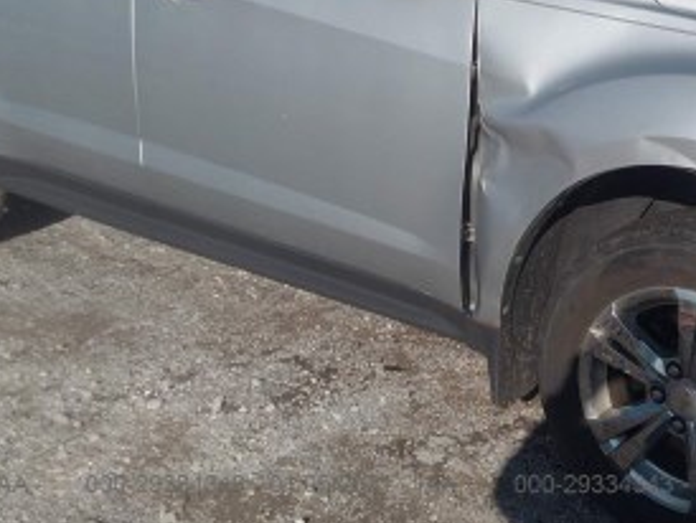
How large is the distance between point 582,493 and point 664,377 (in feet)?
1.70

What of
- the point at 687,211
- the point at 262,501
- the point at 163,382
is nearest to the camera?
the point at 687,211

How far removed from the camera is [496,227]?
3.03 metres

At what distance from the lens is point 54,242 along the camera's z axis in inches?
196

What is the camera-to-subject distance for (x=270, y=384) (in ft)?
12.7

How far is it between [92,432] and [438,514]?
104cm

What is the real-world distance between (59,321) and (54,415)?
65 cm

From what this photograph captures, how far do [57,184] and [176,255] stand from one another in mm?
778

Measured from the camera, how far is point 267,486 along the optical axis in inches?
132

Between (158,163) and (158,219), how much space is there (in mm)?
213

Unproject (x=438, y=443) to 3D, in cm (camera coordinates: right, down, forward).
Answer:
(25, 50, 352)

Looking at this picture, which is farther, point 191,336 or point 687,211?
point 191,336

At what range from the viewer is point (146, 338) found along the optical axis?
4.19 meters

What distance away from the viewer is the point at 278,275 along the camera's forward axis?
3.65m

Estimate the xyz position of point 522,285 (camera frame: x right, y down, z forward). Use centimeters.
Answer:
(43, 6, 307)

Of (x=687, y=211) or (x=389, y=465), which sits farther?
(x=389, y=465)

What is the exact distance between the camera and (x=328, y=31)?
324cm

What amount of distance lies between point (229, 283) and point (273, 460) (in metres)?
1.25

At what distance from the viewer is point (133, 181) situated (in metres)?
3.90

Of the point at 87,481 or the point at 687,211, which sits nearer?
the point at 687,211

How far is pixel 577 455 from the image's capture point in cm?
309

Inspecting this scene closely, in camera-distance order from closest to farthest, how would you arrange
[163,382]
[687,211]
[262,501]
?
1. [687,211]
2. [262,501]
3. [163,382]

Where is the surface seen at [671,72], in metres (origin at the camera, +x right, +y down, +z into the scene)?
(0.71, -0.41, 2.69)
